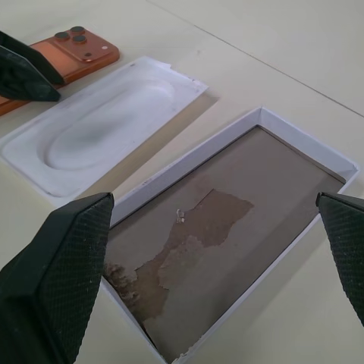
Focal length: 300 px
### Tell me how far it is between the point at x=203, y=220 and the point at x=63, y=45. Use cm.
24.9 cm

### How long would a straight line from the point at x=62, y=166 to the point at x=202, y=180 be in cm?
10.6 cm

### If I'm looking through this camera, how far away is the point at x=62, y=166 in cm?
22.9 cm

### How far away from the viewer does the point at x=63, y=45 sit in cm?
31.6 cm

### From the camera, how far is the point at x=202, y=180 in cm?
22.1 cm

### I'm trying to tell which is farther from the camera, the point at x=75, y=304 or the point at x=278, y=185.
the point at x=278, y=185

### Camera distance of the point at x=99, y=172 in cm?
22.5 cm

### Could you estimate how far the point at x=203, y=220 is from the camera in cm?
20.0 cm

